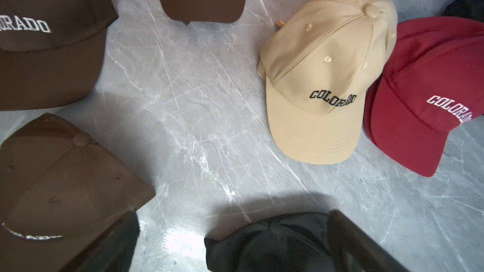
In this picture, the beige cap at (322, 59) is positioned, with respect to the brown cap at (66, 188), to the right.
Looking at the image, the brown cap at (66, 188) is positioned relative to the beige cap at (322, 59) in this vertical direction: down.
